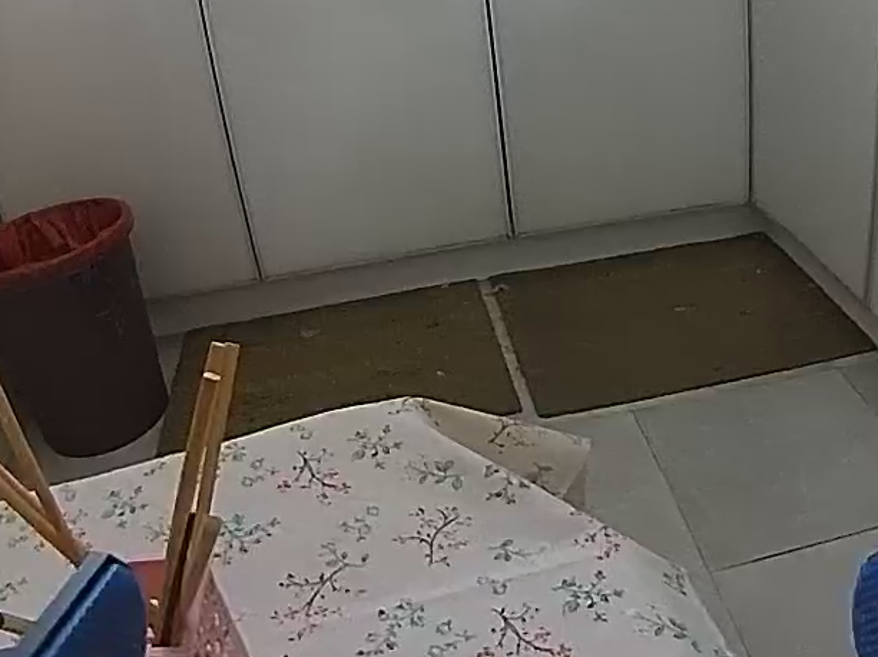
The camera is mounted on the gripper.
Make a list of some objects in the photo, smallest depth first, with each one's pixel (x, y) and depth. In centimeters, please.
1. wooden chopstick: [211, 400]; 41.5 cm
2. brown floor mat: [646, 325]; 128.8 cm
3. brown floor mat: [441, 344]; 130.2 cm

